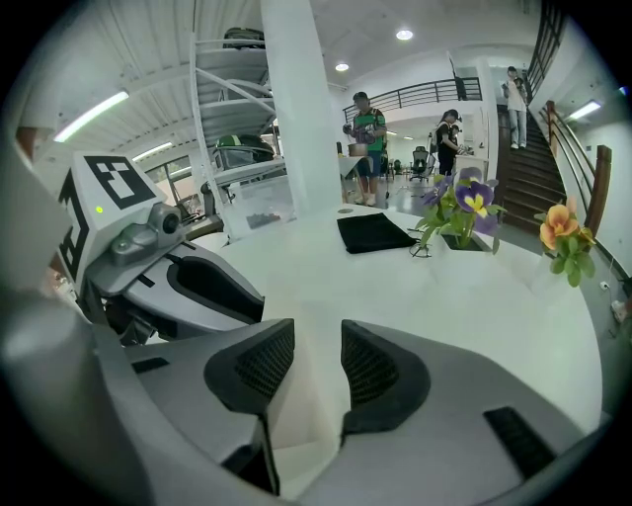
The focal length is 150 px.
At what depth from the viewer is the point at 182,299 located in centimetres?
7.5

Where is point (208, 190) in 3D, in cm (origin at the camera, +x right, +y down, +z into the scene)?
(-172.5, -91.0, 198.2)

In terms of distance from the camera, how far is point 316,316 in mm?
175

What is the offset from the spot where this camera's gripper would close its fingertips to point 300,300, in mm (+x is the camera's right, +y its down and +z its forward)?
(-17, 22, 96)

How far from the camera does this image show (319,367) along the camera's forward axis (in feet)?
0.398

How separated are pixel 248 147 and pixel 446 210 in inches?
40.20

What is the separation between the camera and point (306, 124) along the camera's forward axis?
64.9 centimetres

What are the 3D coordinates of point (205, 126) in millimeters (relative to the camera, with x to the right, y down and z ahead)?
(-789, -852, 733)

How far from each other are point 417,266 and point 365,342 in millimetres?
208

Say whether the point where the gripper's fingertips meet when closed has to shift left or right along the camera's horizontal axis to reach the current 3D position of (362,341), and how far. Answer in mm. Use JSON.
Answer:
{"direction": "right", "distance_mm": 31}

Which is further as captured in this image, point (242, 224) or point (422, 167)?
point (422, 167)

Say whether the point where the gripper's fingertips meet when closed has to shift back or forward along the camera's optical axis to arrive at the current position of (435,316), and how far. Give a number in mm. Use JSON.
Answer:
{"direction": "forward", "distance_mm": 33}

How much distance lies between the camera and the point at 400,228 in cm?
32.9

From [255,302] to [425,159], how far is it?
5.718 m

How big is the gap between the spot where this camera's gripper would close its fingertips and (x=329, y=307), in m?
0.085

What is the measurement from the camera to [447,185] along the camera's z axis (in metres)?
0.135

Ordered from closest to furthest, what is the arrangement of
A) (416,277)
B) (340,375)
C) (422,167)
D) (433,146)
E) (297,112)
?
(340,375) → (416,277) → (297,112) → (433,146) → (422,167)

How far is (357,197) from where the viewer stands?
1.915 m

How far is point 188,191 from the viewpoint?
3931 millimetres

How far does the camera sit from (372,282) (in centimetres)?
21.1

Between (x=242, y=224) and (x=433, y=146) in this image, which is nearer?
(x=242, y=224)

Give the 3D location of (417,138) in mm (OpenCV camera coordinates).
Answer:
(3456, -3783, 3946)

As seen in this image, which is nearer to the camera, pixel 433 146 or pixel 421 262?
pixel 421 262

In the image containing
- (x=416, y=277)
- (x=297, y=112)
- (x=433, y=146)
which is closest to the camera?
(x=416, y=277)

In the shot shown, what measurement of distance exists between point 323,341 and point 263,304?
77 millimetres

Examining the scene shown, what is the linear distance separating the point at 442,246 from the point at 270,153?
42.89 inches

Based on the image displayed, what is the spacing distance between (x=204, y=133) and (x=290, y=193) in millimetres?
883
